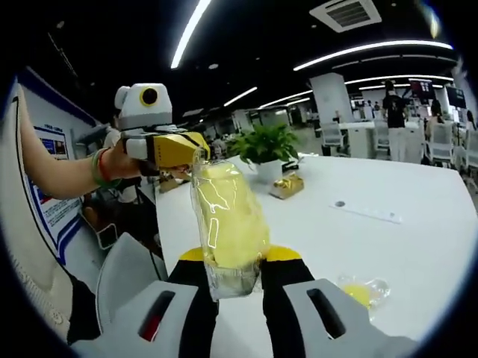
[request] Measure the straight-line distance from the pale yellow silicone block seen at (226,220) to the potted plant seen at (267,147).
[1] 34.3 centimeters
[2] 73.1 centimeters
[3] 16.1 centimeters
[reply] 2
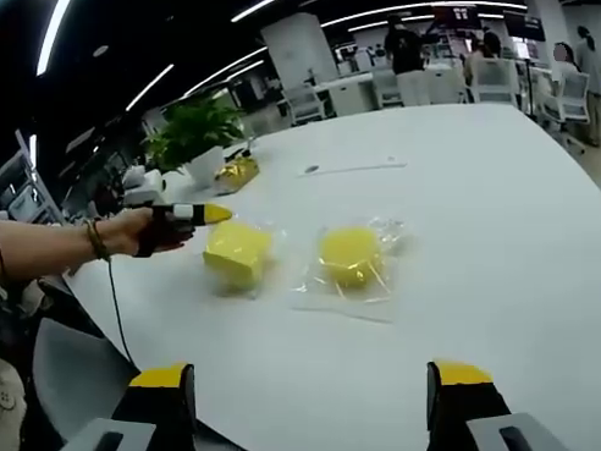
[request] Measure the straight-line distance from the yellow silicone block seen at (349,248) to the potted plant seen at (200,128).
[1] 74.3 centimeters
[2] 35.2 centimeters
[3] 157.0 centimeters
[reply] 1
